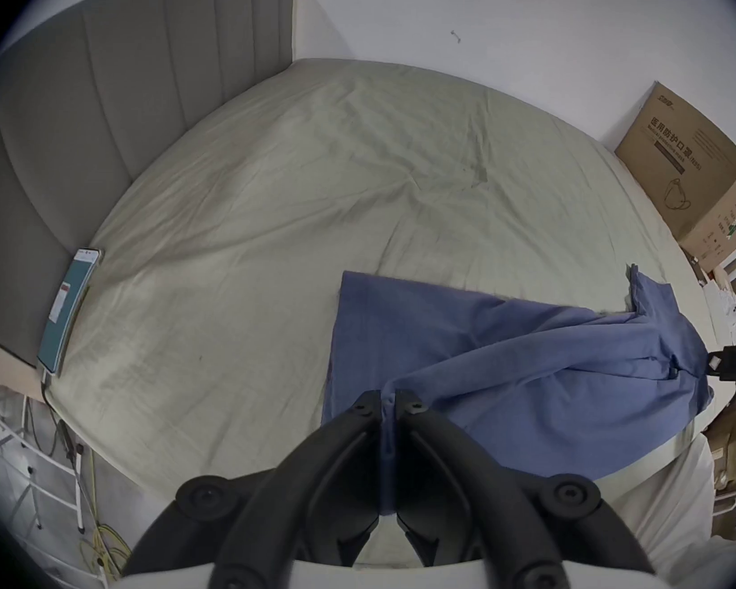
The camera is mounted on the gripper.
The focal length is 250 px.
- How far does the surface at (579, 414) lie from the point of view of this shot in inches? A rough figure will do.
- 6 inches or so.
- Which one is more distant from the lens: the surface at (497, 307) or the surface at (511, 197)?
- The surface at (511, 197) is further away.
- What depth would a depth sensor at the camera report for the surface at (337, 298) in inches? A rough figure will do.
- About 8 inches from the camera.
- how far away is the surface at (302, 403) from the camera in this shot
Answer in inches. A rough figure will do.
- About 7 inches.
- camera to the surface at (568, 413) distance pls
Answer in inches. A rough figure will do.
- Around 6 inches.
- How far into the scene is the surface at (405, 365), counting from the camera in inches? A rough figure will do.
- It's about 7 inches away.
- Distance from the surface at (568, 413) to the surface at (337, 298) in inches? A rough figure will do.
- 9 inches
